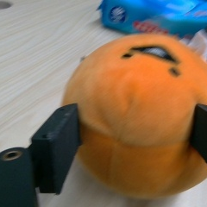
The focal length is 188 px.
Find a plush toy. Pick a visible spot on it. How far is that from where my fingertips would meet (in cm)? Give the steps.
Where the fingertips would meet: at (135, 116), depth ~ 11.4 cm
Plush toy: at (148, 116), depth ~ 7.9 cm
Ahead = object depth - fingertip depth = 7.9 - 11.4 = -3.5 cm
Right of the fingertips ~ 0.3 cm
Down from the fingertips ~ -0.2 cm
Distance = sqrt(ahead**2 + right**2 + down**2) = sqrt((-3.5)**2 + 0.3**2 + (-0.2)**2) = 3.5 cm
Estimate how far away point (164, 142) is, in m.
0.081
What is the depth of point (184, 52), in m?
0.101
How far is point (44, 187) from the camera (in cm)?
6.8
